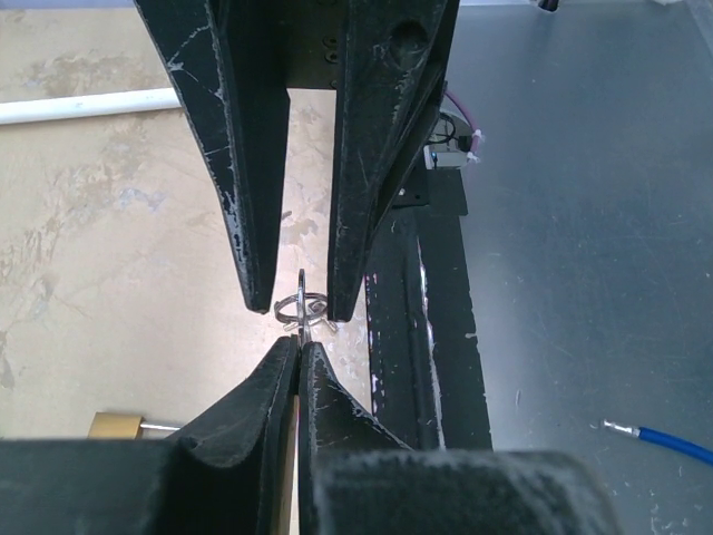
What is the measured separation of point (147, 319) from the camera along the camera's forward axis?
1.630 ft

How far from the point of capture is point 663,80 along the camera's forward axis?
68.2 centimetres

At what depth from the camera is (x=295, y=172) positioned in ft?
1.937

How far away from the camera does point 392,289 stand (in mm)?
526

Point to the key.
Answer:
(303, 292)

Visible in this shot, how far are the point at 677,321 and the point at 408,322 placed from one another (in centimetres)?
28.7

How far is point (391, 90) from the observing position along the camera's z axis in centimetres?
10.5

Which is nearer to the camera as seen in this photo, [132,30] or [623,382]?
[623,382]

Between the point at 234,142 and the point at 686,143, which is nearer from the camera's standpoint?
the point at 234,142

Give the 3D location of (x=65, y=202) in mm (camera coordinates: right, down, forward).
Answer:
(-352, -79, 553)

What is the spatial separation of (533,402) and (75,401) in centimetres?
45.3

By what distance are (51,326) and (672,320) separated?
0.661 m

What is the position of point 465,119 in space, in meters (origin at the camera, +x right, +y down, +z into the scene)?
(0.129, -0.177, 0.586)

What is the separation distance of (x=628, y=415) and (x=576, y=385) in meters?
0.054

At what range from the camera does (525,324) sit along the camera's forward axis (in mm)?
514

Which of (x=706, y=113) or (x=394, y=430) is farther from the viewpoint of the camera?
(x=706, y=113)

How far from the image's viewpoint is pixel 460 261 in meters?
0.540

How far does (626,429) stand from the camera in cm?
47.0
